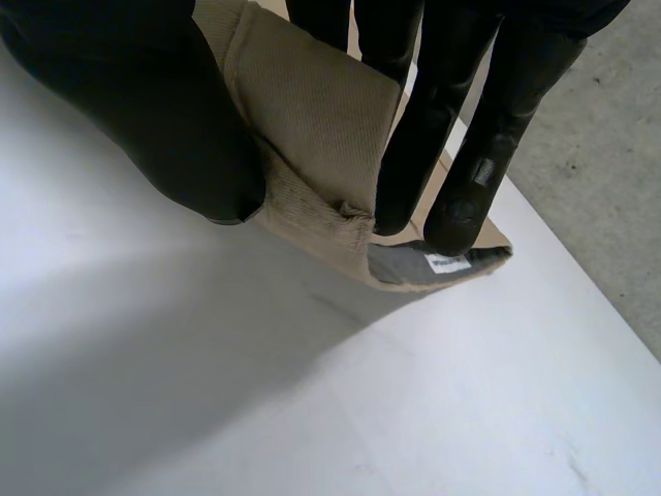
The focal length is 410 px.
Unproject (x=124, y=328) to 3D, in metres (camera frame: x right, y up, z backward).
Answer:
(-0.080, -0.033, -0.160)

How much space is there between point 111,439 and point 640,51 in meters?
0.683

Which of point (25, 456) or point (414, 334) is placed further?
point (414, 334)

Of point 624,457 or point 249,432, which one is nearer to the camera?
point 249,432

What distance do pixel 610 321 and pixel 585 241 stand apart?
123 mm

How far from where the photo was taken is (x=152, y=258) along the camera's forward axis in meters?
0.185

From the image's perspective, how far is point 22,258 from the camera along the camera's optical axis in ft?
0.501

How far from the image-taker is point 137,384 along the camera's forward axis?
15.1 centimetres

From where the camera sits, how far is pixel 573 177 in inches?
23.15

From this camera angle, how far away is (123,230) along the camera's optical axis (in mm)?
184

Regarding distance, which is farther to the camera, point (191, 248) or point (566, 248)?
point (566, 248)

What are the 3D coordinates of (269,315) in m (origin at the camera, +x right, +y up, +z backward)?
(-0.029, -0.036, -0.204)

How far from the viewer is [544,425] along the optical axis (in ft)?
0.956

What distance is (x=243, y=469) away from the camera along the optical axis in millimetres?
155

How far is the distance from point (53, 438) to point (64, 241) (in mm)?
76

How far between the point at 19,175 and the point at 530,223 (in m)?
0.572

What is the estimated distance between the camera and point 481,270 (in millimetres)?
362

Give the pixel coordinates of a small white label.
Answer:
(447, 265)
